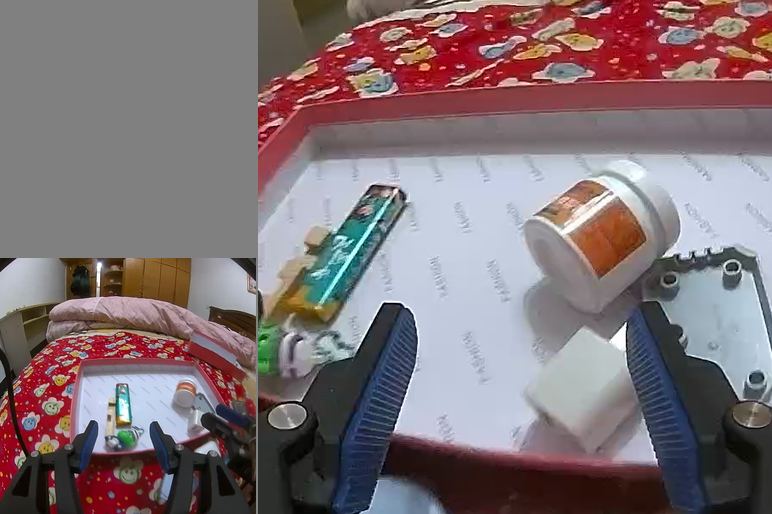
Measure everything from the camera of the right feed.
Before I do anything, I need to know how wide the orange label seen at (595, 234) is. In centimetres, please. 3.0cm
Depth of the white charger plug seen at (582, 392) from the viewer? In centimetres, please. 14.2cm
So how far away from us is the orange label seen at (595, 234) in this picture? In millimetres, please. 169mm
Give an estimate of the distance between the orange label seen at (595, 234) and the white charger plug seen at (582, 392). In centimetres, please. 5.1cm
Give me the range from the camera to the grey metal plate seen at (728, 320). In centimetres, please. 16.9cm
